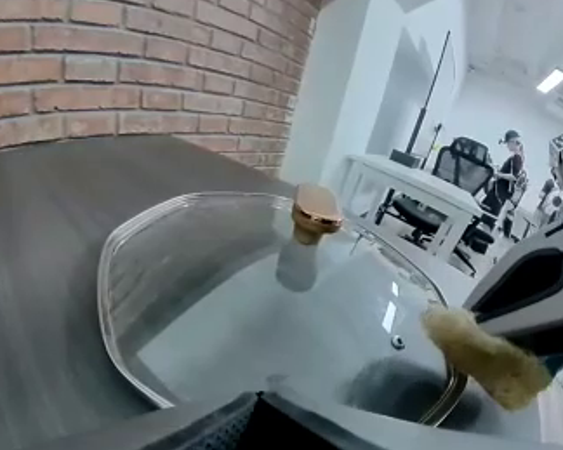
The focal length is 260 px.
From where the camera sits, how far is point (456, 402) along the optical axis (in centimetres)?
13.0

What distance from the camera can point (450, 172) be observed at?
2.17 m

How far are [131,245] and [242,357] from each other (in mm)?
136

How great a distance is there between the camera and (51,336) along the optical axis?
0.11m

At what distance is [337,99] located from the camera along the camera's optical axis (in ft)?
3.20

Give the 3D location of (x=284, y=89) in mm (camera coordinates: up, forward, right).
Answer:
(519, 968, 16)

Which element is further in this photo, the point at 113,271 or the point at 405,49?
the point at 405,49

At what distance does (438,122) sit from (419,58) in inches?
36.35

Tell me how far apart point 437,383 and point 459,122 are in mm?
5504

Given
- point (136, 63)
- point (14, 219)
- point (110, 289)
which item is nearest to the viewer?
point (110, 289)

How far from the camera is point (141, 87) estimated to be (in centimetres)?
54.4

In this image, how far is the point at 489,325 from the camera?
0.458 ft

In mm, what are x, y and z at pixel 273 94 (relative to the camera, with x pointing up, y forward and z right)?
(481, 935, -23)

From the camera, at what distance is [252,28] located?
2.371 feet

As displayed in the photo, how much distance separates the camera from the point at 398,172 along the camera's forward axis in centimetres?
109.1

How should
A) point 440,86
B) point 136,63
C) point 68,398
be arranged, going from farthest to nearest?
point 440,86 → point 136,63 → point 68,398

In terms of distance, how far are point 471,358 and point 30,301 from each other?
0.921 feet

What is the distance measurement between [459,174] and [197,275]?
100.14 inches

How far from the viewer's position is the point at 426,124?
73.72 inches

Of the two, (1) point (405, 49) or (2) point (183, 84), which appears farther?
(1) point (405, 49)

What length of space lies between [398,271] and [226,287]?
7.17 inches

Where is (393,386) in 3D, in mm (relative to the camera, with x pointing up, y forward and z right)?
(-100, 143, 74)

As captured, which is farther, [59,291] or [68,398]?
[59,291]
